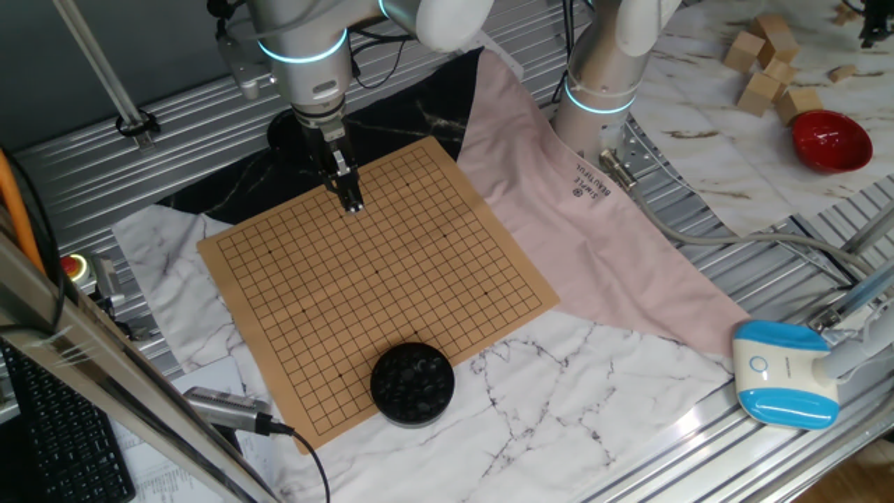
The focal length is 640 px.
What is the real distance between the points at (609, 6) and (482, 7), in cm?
34.0
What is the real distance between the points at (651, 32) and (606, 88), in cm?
11.8
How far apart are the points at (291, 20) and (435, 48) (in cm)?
14.9
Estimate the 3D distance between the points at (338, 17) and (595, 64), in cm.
48.8
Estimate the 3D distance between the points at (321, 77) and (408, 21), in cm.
13.2
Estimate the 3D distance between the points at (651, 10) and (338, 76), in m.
0.470
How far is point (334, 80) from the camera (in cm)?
75.2
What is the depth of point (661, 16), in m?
0.945
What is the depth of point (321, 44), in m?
0.698
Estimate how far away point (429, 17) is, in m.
0.640
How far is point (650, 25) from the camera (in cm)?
94.9
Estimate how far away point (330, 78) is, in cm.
74.5
